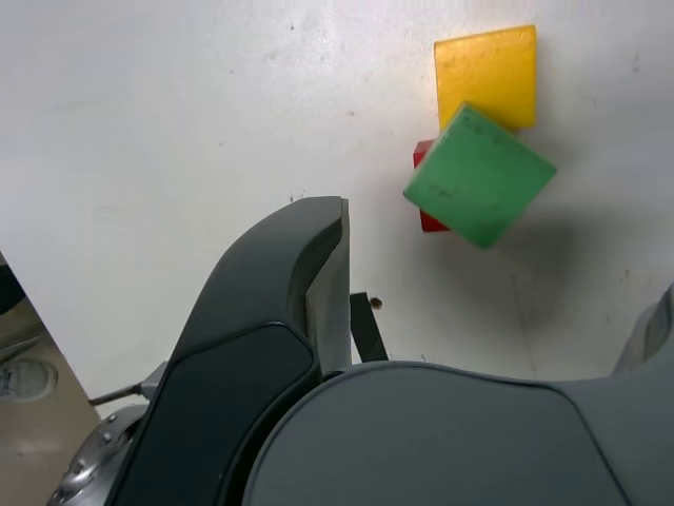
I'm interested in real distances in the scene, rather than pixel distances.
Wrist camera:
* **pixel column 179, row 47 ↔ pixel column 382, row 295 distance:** 7.7 inches
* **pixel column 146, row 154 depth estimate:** 10.9 inches
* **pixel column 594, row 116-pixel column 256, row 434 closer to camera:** pixel column 256, row 434
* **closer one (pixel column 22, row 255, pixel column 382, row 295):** pixel column 382, row 295
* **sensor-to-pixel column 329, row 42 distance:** 8.6 inches
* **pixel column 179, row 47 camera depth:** 9.5 inches
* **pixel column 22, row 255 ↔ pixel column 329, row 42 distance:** 12.5 inches
